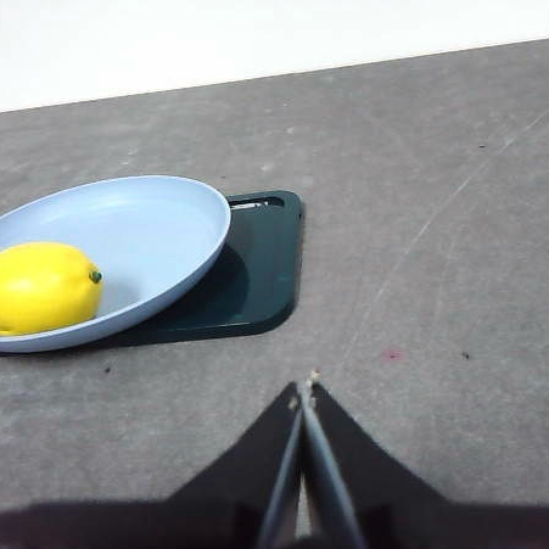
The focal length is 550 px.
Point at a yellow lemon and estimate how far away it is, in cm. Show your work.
Pixel: (38, 286)
Opposite edges: (24, 243), (38, 331)
Size in pixels = √((38 − 24)² + (331 − 243)²) = 89 px
Actual size ≈ 5.2 cm
Distance from the camera = focal length × actual size ÷ size in pixels = 550 × 5.2 ÷ 89 = 32.1 cm
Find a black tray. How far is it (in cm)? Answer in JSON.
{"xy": [246, 295], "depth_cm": 34.1}
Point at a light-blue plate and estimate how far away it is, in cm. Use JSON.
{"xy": [153, 231], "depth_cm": 40.9}
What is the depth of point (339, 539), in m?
0.086
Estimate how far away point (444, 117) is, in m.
0.530
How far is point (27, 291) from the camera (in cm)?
29.2
